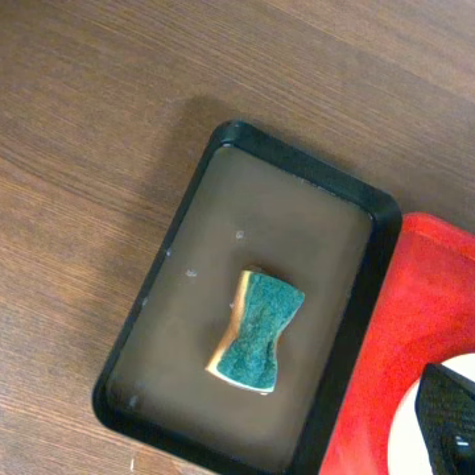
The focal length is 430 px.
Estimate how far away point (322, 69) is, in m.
0.446
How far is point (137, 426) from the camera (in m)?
0.347
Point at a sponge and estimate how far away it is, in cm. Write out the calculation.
Position in the image: (268, 298)
Opposite edges: (237, 386), (277, 279)
Size in pixels = √((277 - 237)² + (386 - 279)²) = 114 px
Physical size ≈ 9.5 cm
Depth = focal length · physical size / size in pixels = 430 · 9.5 / 114 = 35.8 cm
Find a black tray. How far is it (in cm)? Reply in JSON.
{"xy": [236, 133], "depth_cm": 39.2}
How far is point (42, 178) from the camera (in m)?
0.373
